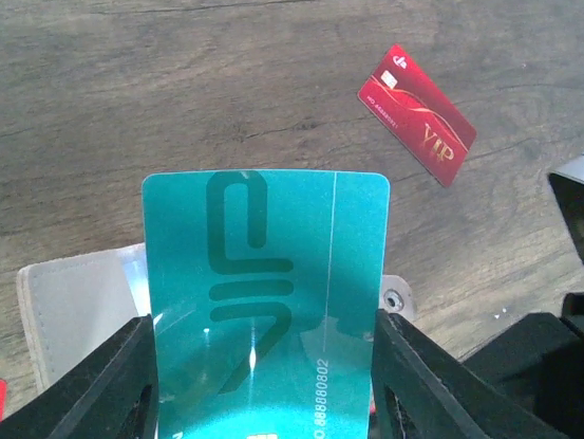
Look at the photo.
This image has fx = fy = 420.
Suppose the teal card near 265,258 is centered in the frame; which way should the camera turn to center the red VIP card near 401,95 instead, left or right?
=> Right.
To push the teal card near 265,258 away from the red VIP card near 401,95, should I put my hand on the right or left side of the teal card near 265,258, as seen from the camera?
=> Right.
Cropping slivers off the image's lower edge, which object is lost sooner, the red VIP card near 401,95 or the teal card near 265,258?
=> The teal card.
Of the red VIP card near 401,95 and the teal card near 265,258, is the teal card near 265,258 the one that isn't nearer the camera?
=> No.
If the items were numbered upward starting from the bottom of the picture, which of the red VIP card near 401,95 or the teal card near 265,258 gets the smaller number?
=> The teal card.
